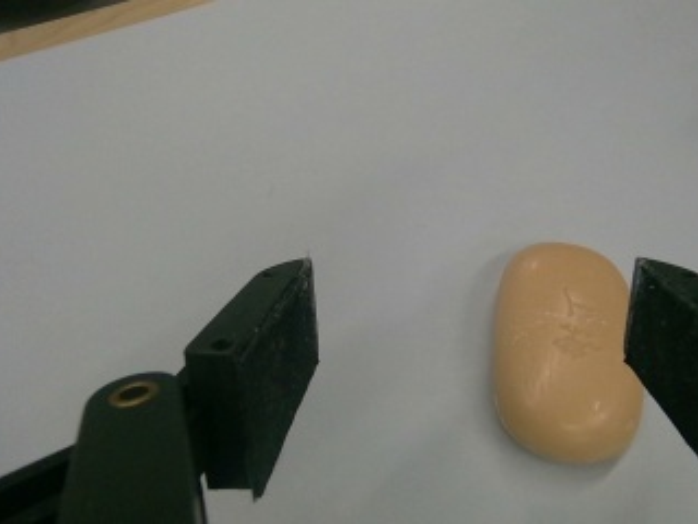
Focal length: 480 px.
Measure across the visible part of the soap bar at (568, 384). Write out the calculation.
True span ≈ 8.6 cm
Opposite edges: (568, 245), (568, 461)
Span in the image = 461 - 245 = 216 px
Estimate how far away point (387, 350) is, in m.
0.196
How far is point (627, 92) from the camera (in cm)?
30.2
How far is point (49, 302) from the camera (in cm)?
20.1
